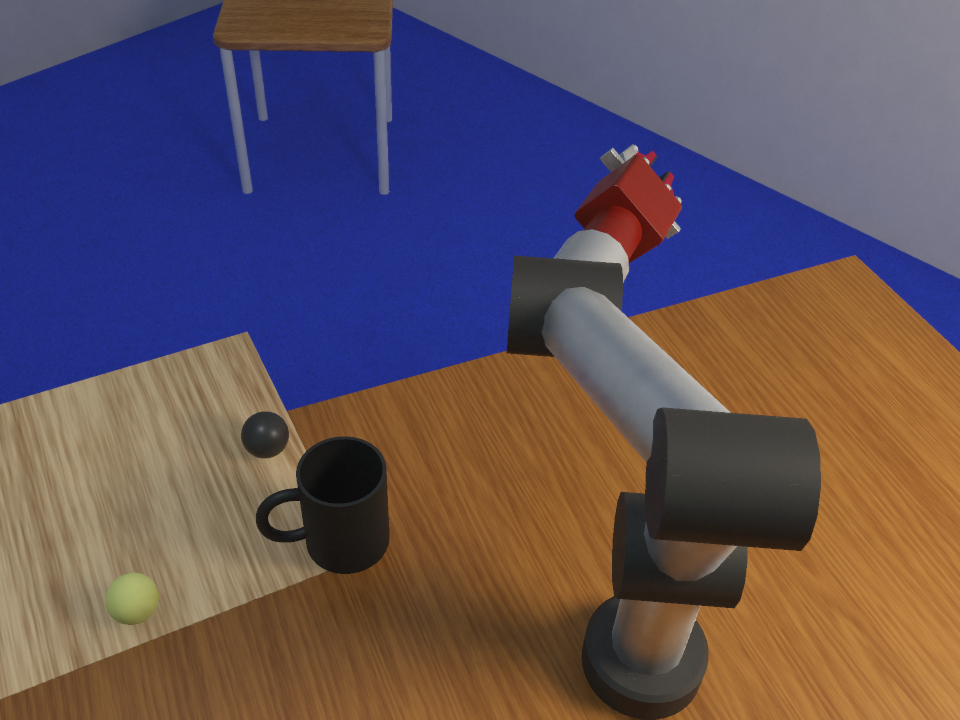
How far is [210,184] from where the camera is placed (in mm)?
2776

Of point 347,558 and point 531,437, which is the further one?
point 531,437

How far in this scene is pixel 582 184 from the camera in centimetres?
284.3

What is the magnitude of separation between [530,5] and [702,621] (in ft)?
8.827

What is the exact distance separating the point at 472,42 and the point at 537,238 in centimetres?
108.4

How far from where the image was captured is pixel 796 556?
85.3cm

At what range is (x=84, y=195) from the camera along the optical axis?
2.717m

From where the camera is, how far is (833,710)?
75.4 centimetres

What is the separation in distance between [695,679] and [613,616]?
76 mm

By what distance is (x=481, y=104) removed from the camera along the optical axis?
10.284 feet

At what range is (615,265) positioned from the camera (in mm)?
709

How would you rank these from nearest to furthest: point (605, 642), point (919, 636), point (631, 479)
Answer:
point (605, 642), point (919, 636), point (631, 479)

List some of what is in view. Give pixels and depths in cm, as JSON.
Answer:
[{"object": "mug", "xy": [332, 525], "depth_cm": 77.4}]

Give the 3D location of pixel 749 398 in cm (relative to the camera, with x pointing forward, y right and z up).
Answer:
(98.4, 26.8, -3.8)

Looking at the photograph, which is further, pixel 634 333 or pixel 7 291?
pixel 7 291

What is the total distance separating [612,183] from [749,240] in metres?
1.999

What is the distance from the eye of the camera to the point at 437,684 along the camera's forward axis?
75.7 cm

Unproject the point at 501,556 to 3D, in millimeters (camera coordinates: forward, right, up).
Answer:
(841, 18, -167)
